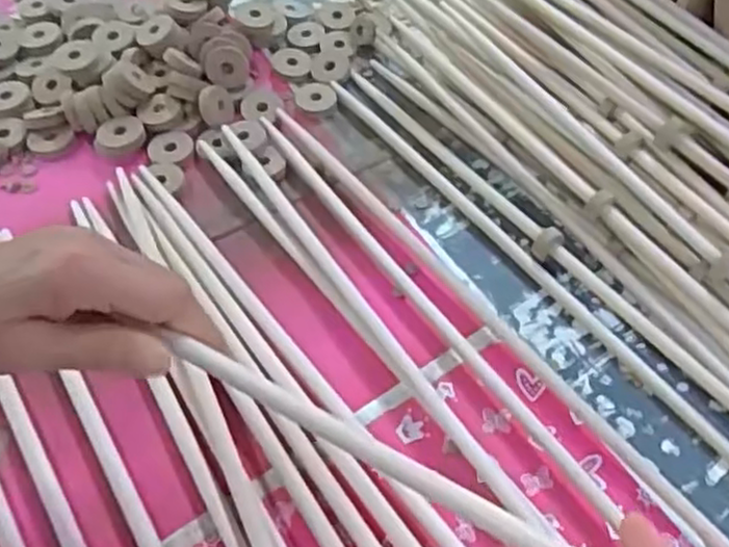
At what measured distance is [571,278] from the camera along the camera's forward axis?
51.5cm

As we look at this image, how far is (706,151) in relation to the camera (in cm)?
47.0

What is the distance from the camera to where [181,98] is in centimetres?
62.1

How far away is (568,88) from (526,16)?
0.252 ft

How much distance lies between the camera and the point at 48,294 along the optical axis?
35.3 centimetres

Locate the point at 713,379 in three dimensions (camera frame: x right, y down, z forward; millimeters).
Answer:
(234, 70, 460)

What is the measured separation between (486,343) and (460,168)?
0.521 ft

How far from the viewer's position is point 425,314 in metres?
0.511

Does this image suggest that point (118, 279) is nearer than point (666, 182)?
Yes

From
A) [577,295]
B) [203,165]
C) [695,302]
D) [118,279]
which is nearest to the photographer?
[118,279]

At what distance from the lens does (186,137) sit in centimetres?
61.6

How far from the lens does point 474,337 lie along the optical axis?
498mm

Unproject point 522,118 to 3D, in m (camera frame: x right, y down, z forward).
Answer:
(0.128, -0.125, 0.554)

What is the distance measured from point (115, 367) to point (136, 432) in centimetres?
12.5

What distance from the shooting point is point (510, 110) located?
56.4 centimetres

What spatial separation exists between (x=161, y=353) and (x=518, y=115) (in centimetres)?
32.9

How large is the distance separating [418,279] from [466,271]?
35 millimetres

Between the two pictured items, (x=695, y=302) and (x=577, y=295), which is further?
(x=577, y=295)

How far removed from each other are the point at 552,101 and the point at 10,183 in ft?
1.405

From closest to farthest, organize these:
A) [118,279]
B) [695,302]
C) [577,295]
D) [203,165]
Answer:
[118,279]
[695,302]
[577,295]
[203,165]

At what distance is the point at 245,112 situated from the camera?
24.72 inches

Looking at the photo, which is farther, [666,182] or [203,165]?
[203,165]

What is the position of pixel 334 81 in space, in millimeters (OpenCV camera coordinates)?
(-23, -173, 640)
